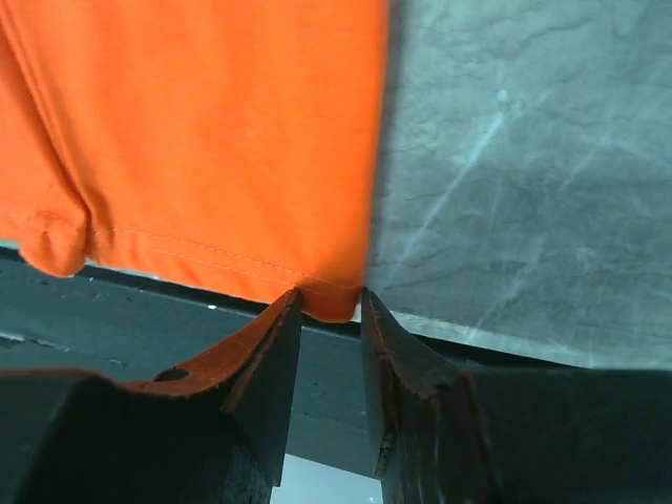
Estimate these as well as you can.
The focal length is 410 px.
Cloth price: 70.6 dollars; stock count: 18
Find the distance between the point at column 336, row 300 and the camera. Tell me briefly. Close to 5.9 inches.
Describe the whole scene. Orange fabric with a line of stitching near its edge lies on a scuffed grey surface, with a fold on the left side. Two dark gripper fingers reach in from the bottom of the view, on either side of the fabric's lower corner. Below the fabric, a dark strip with chipped, worn marks runs along the edge of the grey surface.
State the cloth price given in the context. The cloth price is 70.6 dollars.
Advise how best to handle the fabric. Pinch it gently by the corner and lift it slowly so it doesn't bunch up.
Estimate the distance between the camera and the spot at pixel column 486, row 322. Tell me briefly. It's roughly 5.7 inches from the lens.
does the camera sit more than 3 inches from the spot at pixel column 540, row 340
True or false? true
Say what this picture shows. A dark two-fingered gripper is at the stitched edge of a piece of orange fabric lying on a worn grey surface.
